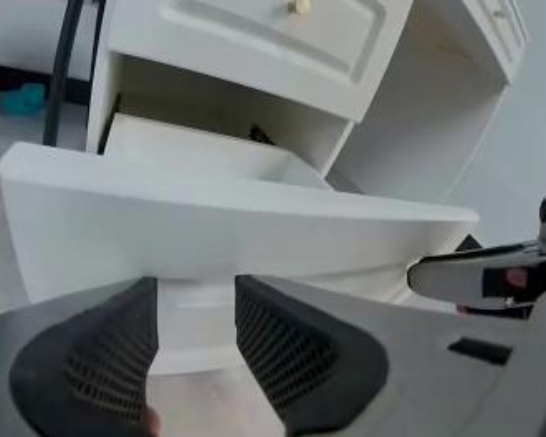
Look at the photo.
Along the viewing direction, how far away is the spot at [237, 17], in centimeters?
About 21.3 cm from the camera.

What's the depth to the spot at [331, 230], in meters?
Roughly 0.121 m.

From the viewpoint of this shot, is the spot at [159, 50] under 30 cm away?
yes

